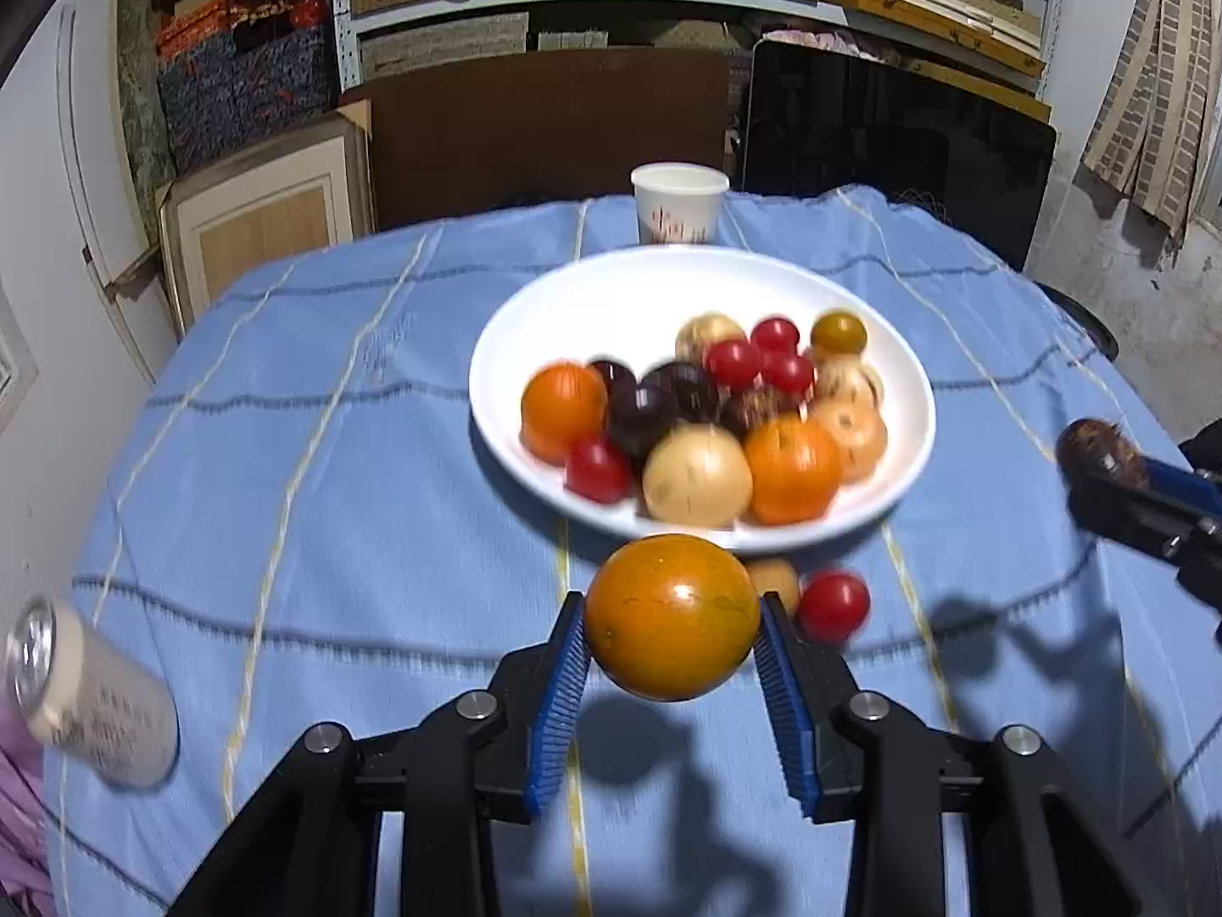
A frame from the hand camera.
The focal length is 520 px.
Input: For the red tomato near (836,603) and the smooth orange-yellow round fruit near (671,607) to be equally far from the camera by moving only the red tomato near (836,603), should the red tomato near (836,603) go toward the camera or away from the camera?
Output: toward the camera
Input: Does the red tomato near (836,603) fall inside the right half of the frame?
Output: yes
